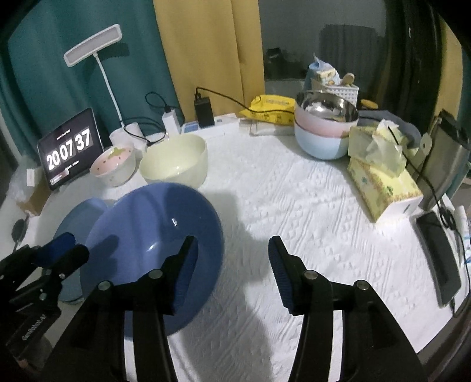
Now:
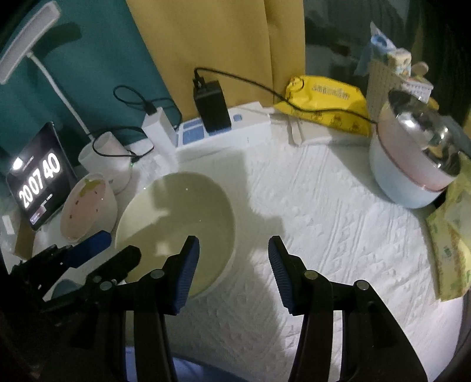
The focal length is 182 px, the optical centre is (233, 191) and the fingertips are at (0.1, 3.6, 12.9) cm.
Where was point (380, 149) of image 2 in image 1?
[295, 124]
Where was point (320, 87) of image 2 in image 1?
[270, 100]
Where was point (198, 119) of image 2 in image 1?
[195, 121]
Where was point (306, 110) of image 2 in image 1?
[258, 112]
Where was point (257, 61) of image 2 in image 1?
[233, 85]
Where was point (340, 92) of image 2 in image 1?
[283, 102]
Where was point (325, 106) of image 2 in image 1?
[270, 109]
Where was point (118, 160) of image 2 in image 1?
[139, 141]
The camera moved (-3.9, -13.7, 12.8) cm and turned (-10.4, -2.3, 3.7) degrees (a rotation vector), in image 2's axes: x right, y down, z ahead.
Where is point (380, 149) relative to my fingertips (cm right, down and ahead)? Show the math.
In image 1: (295, 124)
Lens distortion: too large to triangulate
Depth by eye ~ 13.8 cm
Right of the camera ~ 15.2 cm
Down from the camera ~ -4.4 cm
Offset = (right, down, depth) - fingertips = (15.2, -4.4, 13.8) - (0.1, 3.6, 12.9) = (15.1, -8.0, 0.9) cm
Between the fingers? no
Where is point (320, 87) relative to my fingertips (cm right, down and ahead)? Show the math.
In image 1: (270, 100)
Lens distortion: too large to triangulate
Depth by eye ~ 20.7 cm
Right of the camera ~ 12.6 cm
Down from the camera ~ -15.1 cm
Offset = (right, down, depth) - fingertips = (12.6, -15.1, 20.7) - (0.1, 3.6, 12.9) = (12.5, -18.7, 7.8) cm
Between the fingers? no
